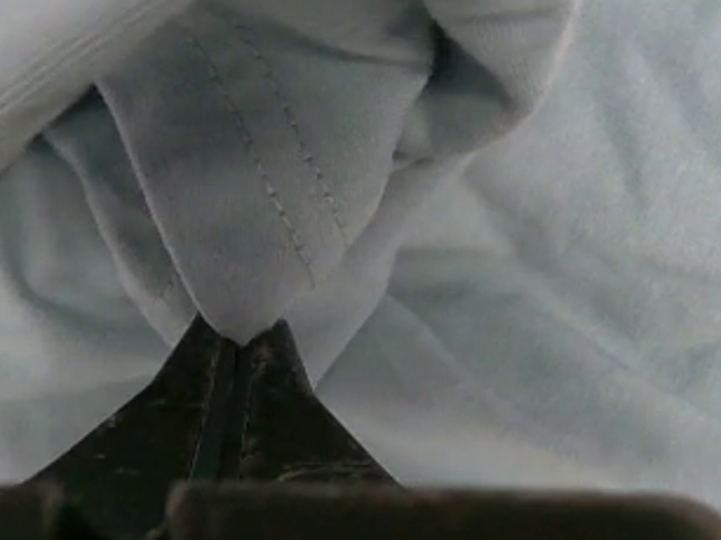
Depth estimate for point (x=442, y=383), please. [millimetres] No need to be exact.
Answer: 187 mm.
What's the camera's distance to point (x=611, y=92), in millimetres? No need to be exact.
Answer: 178 mm.
Depth reading at point (x=12, y=505), in millimetres? No need to be exact.
Answer: 37 mm.
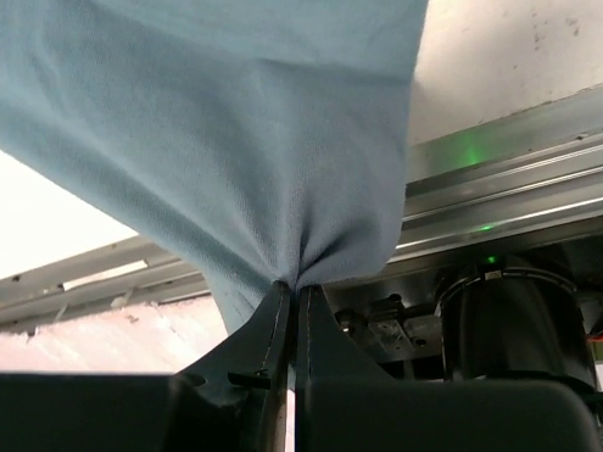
Depth estimate for point (x=514, y=18), please. [millimetres] No need to be exact.
Answer: 155 mm.
What's the camera's distance to point (x=90, y=329), in millimetres? No need to be exact.
Answer: 325 mm.
Depth reading at point (x=7, y=361), in millimetres? No need to be exact.
Answer: 383 mm.
